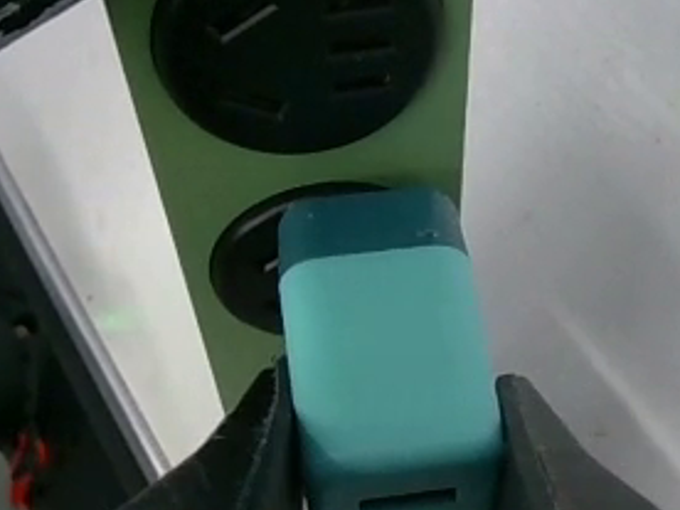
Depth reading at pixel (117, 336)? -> approximately 402 millimeters
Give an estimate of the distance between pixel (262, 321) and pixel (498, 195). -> approximately 131 millimeters
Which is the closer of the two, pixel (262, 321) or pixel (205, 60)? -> pixel (205, 60)
